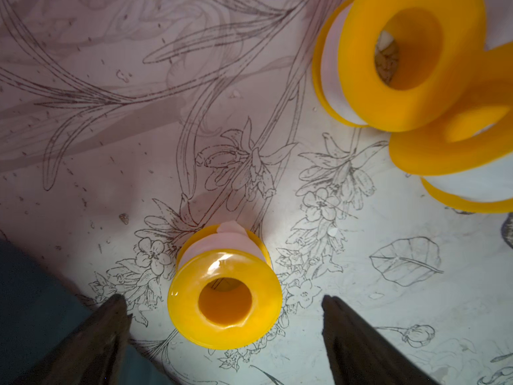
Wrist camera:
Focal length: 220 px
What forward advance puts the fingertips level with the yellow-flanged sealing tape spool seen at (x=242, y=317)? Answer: 1 cm
